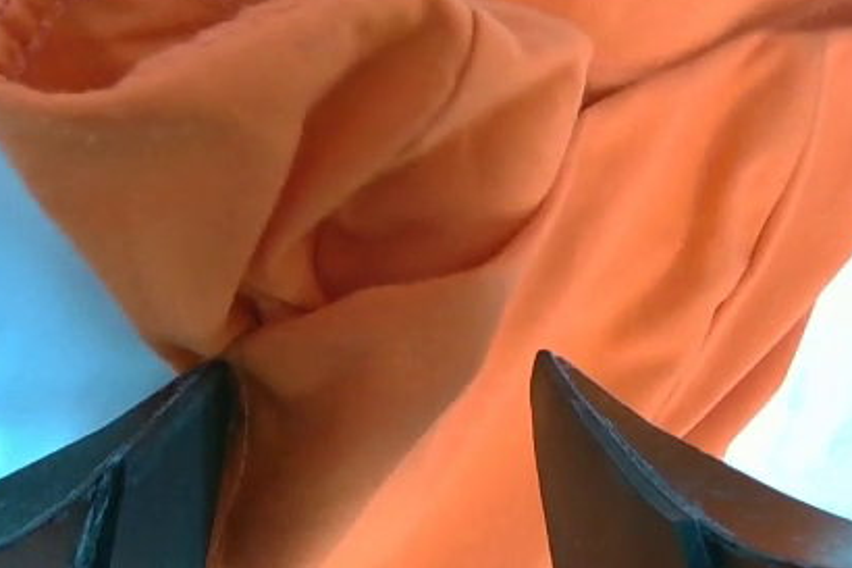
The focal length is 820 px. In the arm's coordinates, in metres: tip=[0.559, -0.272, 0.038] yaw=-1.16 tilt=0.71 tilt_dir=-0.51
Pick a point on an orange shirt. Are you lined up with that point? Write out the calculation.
Orange shirt: pixel (393, 123)
Going straight down, the gripper lands at: (375, 373)
Gap right in the picture ≈ 0.004 m
Gap up in the picture ≈ 0.046 m
Picture right, in the arm's axes = (cos(yaw), sin(yaw)) = (cos(-1.16), sin(-1.16)) = (0.399, -0.917)
Picture up, in the arm's axes = (-sin(yaw), cos(yaw)) = (0.917, 0.399)
Move = gap right · picture right + gap up · picture up = 0.004 · (0.399, -0.917) + 0.046 · (0.917, 0.399) = (0.044, 0.015) m
New position = tip + move = (0.559, -0.272) + (0.044, 0.015) = (0.603, -0.257) m
Length of the move = √(0.044² + 0.015²) = 0.046 m
Lined up (within 0.02 m)? 0.046 ≥ 0.02, so no
